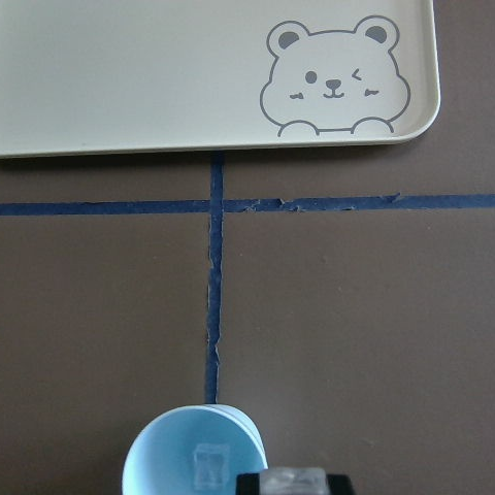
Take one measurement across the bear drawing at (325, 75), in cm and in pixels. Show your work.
True size ~ 9.9 cm
Edges: (269, 78), (399, 73)
Size in the image = sqrt((399 - 269)**2 + (78 - 73)**2) = 130 px
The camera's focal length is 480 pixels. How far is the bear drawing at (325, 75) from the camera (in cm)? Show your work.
Distance = focal length * true size / size in the image = 480 * 9.9 / 130 = 36.6 cm
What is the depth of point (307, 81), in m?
0.368
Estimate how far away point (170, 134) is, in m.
0.371
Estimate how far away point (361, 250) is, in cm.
34.1
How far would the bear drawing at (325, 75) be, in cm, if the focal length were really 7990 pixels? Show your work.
Distance = focal length * true size / size in the image = 7990 * 9.9 / 130 = 608.5 cm
